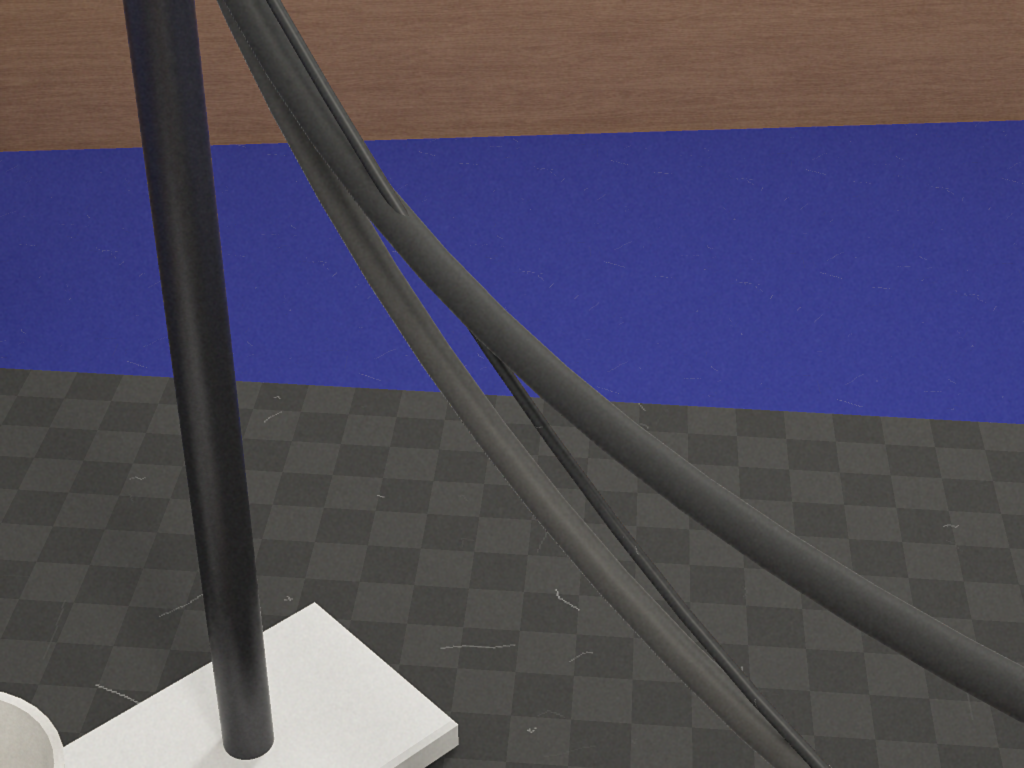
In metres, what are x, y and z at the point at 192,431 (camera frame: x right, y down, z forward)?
(-0.099, 0.015, 0.510)

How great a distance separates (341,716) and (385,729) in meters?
0.02

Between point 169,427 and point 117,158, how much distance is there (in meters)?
2.28

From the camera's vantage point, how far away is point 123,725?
0.61 metres

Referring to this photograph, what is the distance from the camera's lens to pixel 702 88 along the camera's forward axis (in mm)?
3018

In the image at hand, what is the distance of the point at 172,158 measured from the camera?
0.45 m

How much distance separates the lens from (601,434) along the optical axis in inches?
14.06

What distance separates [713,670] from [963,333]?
2.26 metres

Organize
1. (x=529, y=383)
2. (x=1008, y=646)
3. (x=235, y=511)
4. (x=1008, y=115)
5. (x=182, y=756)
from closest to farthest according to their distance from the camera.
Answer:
(x=529, y=383)
(x=235, y=511)
(x=182, y=756)
(x=1008, y=646)
(x=1008, y=115)

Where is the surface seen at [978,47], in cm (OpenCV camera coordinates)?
(85.7, -61.8, 301.8)

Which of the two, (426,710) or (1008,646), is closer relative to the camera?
(426,710)

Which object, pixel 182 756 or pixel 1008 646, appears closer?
pixel 182 756

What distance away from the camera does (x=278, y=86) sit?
1.311ft

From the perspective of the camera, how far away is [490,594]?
691 mm

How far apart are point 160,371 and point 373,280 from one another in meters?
2.08

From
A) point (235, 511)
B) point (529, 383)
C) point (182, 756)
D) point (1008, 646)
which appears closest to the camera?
point (529, 383)

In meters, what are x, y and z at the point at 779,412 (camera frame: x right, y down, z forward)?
(0.130, 0.014, 0.797)

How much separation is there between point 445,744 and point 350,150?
0.29 m

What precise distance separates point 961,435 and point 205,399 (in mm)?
418

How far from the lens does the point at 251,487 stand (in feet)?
2.45

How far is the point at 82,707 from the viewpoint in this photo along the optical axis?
2.090 ft

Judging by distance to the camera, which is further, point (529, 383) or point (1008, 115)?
point (1008, 115)

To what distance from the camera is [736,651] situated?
2.183ft
